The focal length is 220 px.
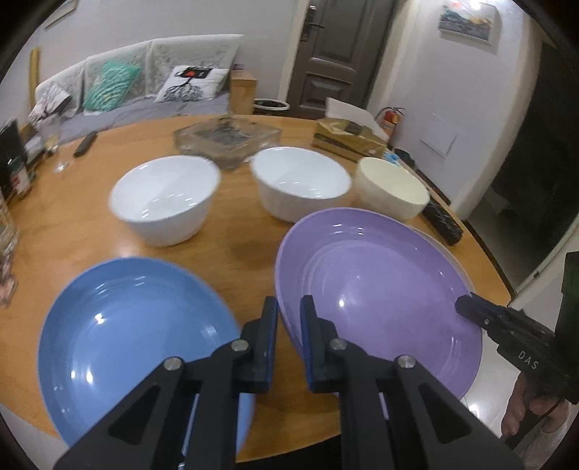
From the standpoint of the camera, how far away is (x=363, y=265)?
0.20m

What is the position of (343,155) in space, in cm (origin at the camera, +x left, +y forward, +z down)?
(-11.8, 44.4, -19.3)

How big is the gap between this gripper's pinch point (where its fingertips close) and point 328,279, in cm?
5.9

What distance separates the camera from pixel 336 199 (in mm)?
230

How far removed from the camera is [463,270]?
0.851 feet

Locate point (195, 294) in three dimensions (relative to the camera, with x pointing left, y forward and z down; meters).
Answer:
(0.076, 0.165, 0.041)

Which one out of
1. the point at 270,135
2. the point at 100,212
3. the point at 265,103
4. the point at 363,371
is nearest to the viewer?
the point at 363,371

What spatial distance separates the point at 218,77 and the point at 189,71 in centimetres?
21.2

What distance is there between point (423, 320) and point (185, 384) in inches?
7.80

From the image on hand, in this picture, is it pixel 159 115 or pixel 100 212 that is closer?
pixel 100 212

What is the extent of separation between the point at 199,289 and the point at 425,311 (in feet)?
0.68

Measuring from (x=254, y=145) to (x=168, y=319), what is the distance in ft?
0.96

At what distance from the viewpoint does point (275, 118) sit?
1.875 feet

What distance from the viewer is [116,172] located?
0.29m

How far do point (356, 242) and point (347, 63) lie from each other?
218.1 centimetres

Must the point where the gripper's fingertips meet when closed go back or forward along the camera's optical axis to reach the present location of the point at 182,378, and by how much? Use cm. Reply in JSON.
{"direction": "back", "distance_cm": 7.0}

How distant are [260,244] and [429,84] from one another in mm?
2073

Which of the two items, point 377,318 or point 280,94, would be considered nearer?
point 377,318

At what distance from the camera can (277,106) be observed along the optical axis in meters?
1.39

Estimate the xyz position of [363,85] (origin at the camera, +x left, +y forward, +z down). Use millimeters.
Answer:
(-746, 1703, -1588)

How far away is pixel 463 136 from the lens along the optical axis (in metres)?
1.10

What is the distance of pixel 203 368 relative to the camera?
0.07m

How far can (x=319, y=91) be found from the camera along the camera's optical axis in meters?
1.71

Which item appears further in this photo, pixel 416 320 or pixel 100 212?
pixel 100 212

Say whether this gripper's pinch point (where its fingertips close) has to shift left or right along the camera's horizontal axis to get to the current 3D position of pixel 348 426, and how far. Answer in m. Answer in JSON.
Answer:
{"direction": "right", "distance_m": 0.017}

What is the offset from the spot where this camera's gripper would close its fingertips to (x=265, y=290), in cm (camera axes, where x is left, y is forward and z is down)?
(2.2, 7.5, 0.9)

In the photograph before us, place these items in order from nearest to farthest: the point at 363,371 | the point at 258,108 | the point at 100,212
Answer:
the point at 363,371 → the point at 100,212 → the point at 258,108
